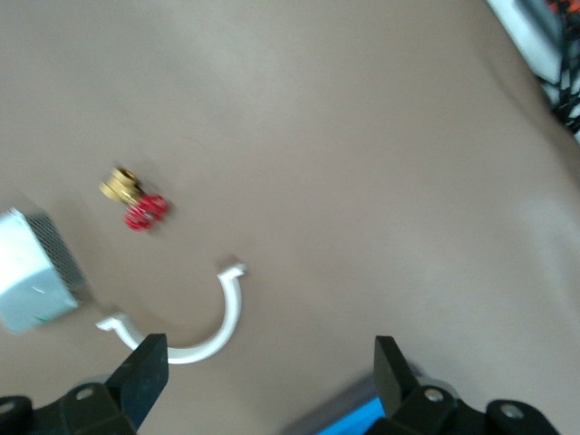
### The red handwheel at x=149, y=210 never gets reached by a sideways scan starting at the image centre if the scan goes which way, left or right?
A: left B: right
B

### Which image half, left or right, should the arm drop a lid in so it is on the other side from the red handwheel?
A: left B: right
B

